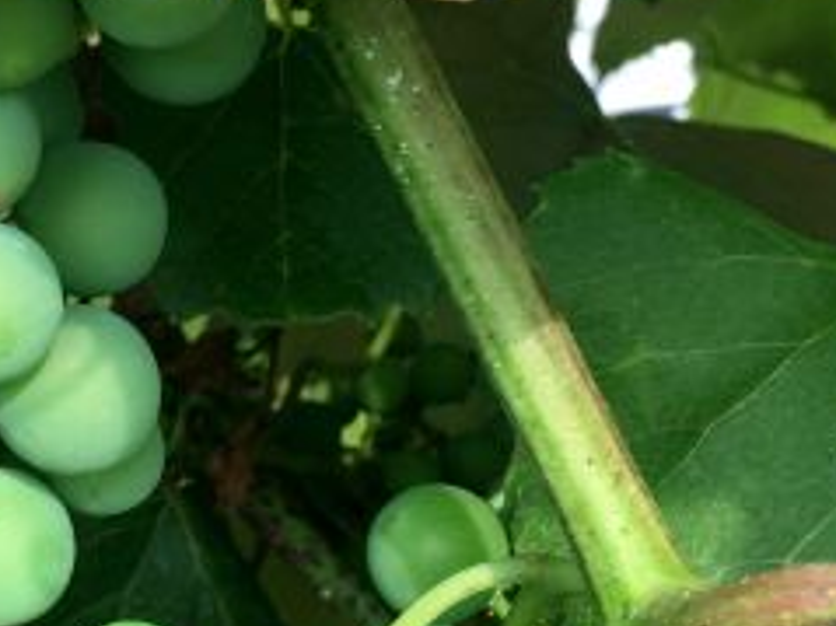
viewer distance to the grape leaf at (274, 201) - 45 centimetres
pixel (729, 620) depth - 33 centimetres
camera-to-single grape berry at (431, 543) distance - 40 centimetres
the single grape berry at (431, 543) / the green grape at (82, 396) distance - 6 centimetres
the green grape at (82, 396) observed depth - 36 centimetres
